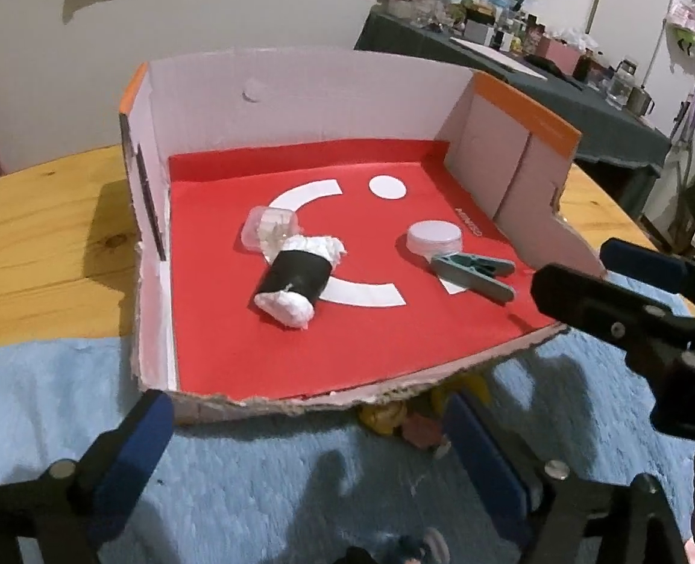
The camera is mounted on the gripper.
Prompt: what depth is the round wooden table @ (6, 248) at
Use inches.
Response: The round wooden table @ (6, 248) sits about 8.1 inches away.

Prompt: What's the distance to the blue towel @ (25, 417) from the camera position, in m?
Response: The blue towel @ (25, 417) sits about 0.129 metres away.

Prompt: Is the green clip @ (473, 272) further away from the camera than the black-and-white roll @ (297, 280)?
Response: yes

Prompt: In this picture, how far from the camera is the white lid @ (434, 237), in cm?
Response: Depth: 24.3 centimetres.

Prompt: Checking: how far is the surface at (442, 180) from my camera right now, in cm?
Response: The camera is 32.9 centimetres from the surface at (442, 180).

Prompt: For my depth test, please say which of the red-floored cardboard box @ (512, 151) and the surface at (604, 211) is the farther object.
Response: The surface at (604, 211) is farther.

